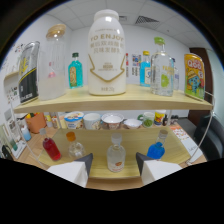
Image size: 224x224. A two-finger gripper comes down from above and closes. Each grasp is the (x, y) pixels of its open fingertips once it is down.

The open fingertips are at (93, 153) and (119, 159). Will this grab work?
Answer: No

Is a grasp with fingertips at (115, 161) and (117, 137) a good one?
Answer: Yes

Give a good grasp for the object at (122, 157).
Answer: [[101, 146], [130, 151]]

